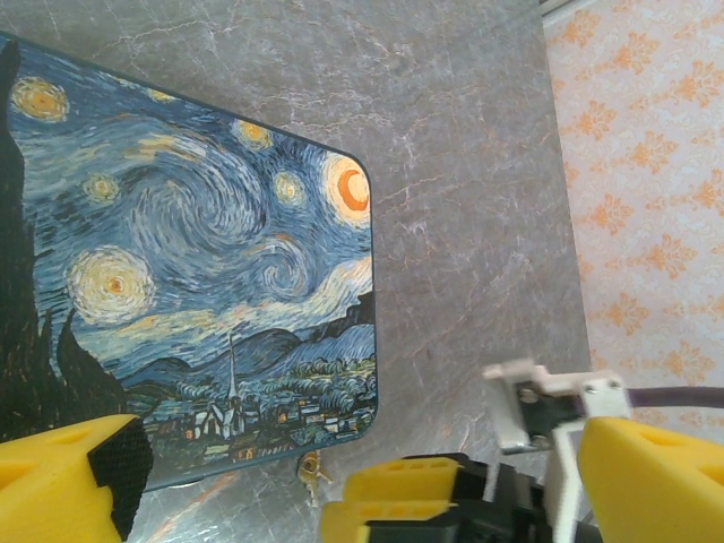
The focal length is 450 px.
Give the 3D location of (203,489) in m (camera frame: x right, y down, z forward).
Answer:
(-0.075, 0.106, 0.215)

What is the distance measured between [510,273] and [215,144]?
0.375 meters

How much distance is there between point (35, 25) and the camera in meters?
0.190

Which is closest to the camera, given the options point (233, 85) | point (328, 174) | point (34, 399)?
point (34, 399)

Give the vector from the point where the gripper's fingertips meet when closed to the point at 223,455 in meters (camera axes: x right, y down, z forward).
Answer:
(-0.045, 0.026, 0.054)

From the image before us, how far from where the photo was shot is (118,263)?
13.2 cm

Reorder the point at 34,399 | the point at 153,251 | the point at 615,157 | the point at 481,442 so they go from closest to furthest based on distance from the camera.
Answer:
1. the point at 34,399
2. the point at 153,251
3. the point at 481,442
4. the point at 615,157

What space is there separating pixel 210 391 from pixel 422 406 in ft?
0.733

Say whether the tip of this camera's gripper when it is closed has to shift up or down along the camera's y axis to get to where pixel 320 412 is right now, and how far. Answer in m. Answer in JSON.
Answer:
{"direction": "down", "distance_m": 0.021}

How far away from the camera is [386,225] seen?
0.335m

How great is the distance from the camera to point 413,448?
1.068 feet

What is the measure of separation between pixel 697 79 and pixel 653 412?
0.435 meters

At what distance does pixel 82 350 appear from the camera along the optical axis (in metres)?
0.123

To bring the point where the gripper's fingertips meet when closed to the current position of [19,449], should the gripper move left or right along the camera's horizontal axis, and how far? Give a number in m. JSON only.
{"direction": "left", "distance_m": 0.058}

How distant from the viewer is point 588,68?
65.0 centimetres

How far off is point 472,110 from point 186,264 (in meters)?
0.388

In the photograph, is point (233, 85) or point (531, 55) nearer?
point (233, 85)

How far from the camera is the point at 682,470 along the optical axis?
6.7cm

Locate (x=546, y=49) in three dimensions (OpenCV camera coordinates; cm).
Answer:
(29.7, -34.8, 68.7)

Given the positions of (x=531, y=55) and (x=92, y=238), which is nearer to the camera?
(x=92, y=238)

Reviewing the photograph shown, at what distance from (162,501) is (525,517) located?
0.528 feet

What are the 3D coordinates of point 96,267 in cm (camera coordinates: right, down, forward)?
(-7.5, -0.1, 12.8)

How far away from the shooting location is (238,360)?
15.5cm

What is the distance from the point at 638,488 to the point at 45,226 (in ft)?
0.489

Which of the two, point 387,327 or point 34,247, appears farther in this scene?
point 387,327

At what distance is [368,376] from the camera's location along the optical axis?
19.8 cm

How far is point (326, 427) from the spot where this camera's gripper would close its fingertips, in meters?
0.091
